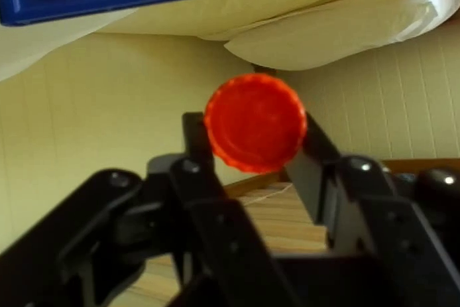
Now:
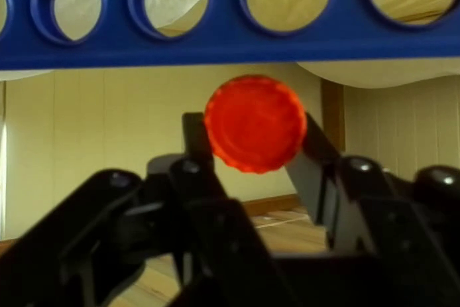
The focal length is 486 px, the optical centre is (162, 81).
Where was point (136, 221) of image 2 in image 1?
on the gripper
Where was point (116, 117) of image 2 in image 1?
[66, 126]
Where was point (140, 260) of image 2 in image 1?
on the gripper
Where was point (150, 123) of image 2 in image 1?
[100, 128]
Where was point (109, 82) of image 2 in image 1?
[54, 92]
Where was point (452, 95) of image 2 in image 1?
[373, 68]
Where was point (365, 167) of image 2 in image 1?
on the gripper
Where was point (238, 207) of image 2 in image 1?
on the gripper
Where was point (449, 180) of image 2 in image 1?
on the gripper
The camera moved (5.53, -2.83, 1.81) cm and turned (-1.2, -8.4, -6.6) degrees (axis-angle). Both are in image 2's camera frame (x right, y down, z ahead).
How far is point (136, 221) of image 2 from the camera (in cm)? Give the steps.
Match in image 1: it moves with the camera, so can't triangulate
Estimated depth ≈ 11.7 cm
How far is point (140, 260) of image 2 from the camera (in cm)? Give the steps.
Match in image 1: it moves with the camera, so can't triangulate
Estimated depth ≈ 12.2 cm
